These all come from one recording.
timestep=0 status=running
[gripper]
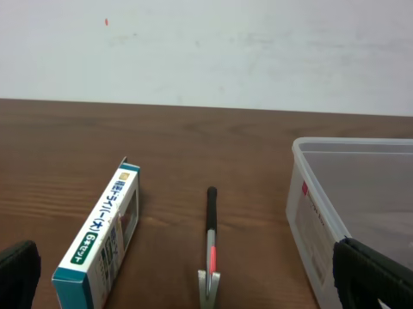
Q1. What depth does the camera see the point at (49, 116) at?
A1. 55.2 cm

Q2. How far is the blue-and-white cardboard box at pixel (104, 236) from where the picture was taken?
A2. 21.3 cm

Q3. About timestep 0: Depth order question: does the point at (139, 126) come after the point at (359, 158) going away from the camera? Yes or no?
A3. yes

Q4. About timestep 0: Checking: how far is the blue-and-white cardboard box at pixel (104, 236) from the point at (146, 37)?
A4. 42.9 cm

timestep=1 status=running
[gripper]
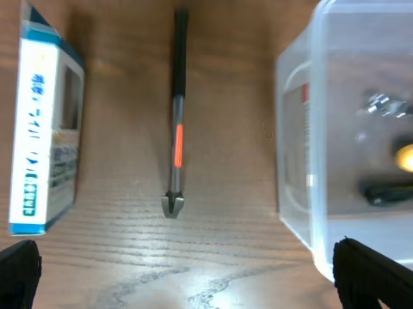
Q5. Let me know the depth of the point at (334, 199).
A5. 28.1 cm

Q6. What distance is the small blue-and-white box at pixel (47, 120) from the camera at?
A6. 17.5 cm

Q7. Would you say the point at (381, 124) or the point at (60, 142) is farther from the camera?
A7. the point at (381, 124)

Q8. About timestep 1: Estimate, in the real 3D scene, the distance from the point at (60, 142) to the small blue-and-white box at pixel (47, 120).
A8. 2.4 cm

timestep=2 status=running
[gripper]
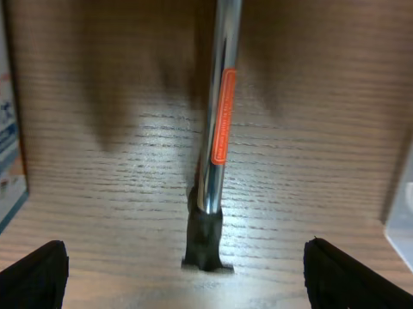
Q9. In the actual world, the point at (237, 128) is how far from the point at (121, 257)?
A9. 10.3 cm

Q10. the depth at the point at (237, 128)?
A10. 13.4 cm

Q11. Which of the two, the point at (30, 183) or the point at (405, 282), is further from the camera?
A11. the point at (405, 282)

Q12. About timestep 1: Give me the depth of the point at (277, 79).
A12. 26.8 cm

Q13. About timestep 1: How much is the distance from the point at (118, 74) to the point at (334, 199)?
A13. 24.1 cm

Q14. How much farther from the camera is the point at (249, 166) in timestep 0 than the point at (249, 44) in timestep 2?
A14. 31.4 cm

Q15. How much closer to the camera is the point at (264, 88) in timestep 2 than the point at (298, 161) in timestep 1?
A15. 8.3 cm

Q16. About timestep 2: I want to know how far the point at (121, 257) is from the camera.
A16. 16.4 cm

